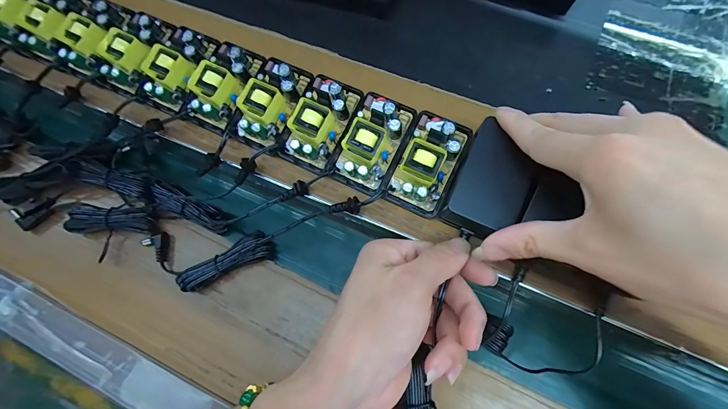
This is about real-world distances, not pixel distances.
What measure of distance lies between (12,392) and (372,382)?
1.358 m

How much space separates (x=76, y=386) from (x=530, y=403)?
3.998 ft

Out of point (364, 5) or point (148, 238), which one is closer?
point (148, 238)

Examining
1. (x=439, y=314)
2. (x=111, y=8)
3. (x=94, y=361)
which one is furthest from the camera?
(x=111, y=8)

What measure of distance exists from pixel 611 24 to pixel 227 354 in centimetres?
49.5

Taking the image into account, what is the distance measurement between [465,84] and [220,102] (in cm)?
22.5

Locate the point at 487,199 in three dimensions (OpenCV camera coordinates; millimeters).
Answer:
(77, -3, 202)

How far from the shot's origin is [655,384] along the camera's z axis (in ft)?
0.744

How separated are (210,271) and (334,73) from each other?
0.611 feet

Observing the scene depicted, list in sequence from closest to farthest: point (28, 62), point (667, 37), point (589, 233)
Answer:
point (589, 233)
point (28, 62)
point (667, 37)

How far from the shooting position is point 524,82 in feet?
1.052

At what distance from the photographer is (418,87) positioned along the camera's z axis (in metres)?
0.266

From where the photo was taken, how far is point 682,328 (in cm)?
20.1

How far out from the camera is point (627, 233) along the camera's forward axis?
0.430 ft

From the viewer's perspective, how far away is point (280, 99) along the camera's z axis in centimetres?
24.2

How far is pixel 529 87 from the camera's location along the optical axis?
1.048ft

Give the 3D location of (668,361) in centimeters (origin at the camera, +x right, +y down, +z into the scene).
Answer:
(21.1, 10.9, 22.5)

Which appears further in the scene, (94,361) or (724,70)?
(724,70)

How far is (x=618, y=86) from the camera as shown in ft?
1.062

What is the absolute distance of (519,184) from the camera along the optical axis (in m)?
0.199

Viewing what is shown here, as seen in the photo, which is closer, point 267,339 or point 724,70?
point 267,339

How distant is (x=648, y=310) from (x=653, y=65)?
0.882 feet

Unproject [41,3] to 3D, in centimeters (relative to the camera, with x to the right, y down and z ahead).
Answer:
(-26.8, -16.7, 26.9)
